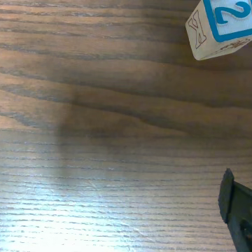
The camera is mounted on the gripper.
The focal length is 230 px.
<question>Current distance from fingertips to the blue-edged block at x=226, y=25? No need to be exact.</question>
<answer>Looks like 5 in.</answer>
